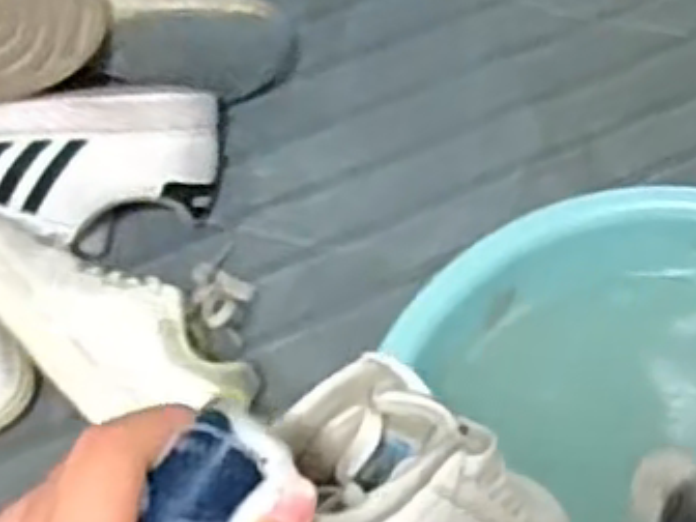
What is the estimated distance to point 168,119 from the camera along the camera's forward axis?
0.91m

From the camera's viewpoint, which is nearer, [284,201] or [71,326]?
[71,326]

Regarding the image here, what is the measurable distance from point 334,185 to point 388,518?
59.9 cm

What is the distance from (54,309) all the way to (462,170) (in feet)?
1.00

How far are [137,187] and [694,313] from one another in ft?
1.31

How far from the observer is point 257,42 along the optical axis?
0.95 meters

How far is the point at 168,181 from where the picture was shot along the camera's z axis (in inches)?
35.66

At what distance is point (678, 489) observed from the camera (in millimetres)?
570

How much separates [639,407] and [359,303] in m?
0.22

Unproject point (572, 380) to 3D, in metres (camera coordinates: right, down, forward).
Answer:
(0.148, 0.079, 0.804)

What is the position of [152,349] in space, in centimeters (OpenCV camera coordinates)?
(-12.2, 5.6, 83.8)

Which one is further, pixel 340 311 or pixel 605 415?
pixel 340 311

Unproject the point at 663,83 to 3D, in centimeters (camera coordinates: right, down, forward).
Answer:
(24.6, -13.9, 93.5)

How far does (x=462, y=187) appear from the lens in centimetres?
94.1

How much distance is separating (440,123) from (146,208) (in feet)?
0.74

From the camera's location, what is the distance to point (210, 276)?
3.034 ft

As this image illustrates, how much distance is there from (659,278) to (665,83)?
20.7 cm

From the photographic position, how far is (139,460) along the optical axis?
13.33 inches

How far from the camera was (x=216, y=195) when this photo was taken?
958mm

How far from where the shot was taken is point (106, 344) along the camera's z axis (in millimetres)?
843
